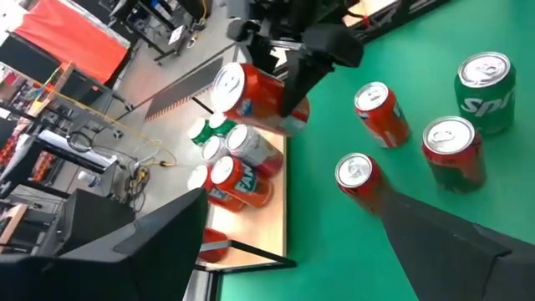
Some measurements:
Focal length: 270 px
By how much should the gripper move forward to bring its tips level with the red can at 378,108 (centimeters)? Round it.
32 cm
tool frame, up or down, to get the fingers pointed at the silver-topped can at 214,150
down
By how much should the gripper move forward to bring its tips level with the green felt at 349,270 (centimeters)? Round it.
25 cm
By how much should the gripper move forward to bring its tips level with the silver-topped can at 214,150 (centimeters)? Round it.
41 cm
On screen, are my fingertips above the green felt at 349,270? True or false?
true
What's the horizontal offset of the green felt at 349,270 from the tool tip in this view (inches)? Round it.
right 5 in
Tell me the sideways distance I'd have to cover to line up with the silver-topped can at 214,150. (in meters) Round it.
left 0.12 m
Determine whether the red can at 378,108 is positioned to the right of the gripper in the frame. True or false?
true
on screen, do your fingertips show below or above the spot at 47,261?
above
